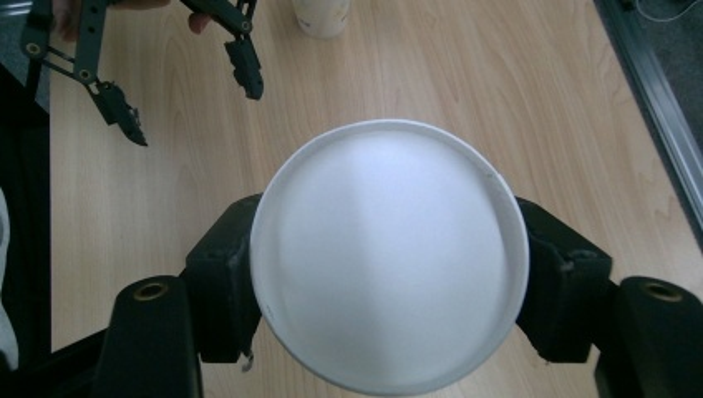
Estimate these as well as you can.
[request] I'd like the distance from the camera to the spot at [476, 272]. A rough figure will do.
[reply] about 0.08m
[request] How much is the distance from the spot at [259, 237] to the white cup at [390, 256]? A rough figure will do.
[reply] about 0.03m
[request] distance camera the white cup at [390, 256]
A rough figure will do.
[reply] about 0.08m
